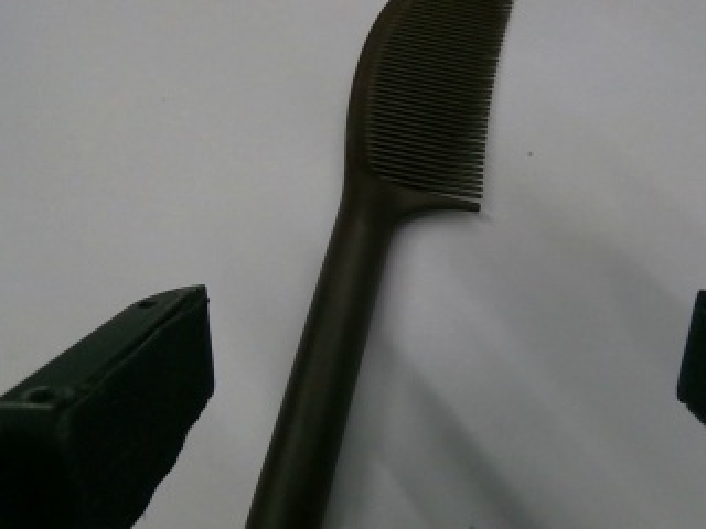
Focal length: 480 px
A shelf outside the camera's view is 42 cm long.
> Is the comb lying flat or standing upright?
The comb is lying flat.
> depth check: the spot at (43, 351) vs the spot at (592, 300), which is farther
the spot at (43, 351)
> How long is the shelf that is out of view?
The shelf is 42 cm long.
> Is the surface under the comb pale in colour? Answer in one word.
Yes
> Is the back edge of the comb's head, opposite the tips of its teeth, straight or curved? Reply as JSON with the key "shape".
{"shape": "curved"}
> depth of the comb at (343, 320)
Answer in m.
approx. 0.140 m
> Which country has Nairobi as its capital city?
Nairobi is the capital city of Kenya.
